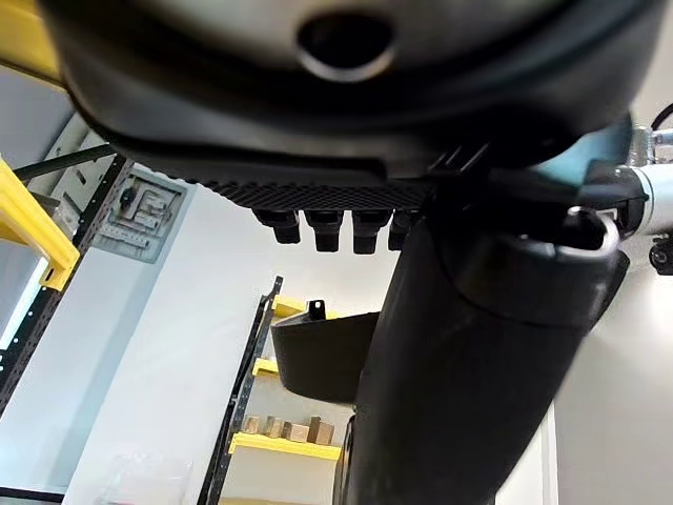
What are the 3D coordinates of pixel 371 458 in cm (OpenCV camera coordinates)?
(0.7, 5.6, 9.2)

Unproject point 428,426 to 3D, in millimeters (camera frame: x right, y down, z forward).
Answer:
(20, 41, 81)

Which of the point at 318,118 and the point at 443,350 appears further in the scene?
the point at 443,350

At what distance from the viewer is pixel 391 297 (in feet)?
0.28

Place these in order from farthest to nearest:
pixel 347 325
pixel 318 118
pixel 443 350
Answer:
pixel 347 325 → pixel 443 350 → pixel 318 118

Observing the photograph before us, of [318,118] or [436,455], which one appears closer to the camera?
[318,118]

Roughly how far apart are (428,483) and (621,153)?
0.296ft

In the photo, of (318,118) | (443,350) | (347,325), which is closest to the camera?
(318,118)

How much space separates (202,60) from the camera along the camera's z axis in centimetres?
4.9

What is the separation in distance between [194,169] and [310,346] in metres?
0.09

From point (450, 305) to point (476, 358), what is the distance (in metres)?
0.01

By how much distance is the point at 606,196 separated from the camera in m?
0.23

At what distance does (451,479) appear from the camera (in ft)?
0.27

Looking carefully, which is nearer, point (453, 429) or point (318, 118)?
point (318, 118)

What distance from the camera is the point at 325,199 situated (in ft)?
0.27

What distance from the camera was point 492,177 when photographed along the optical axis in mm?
63

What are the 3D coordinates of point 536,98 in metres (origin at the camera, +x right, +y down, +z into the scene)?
(0.030, -0.027, 0.050)

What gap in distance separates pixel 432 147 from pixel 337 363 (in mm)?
98

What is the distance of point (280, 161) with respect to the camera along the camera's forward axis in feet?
0.20

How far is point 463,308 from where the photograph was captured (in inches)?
2.83

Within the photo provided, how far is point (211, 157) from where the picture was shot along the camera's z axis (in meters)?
0.06

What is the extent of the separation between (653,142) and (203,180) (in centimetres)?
31.1

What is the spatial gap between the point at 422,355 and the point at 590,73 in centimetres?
6.3
